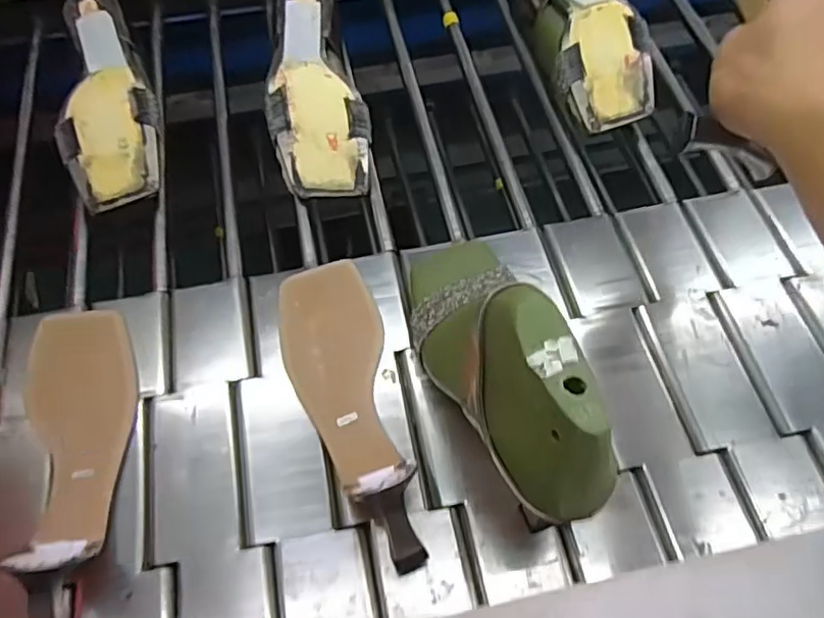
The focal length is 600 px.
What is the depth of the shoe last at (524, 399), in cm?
38.5
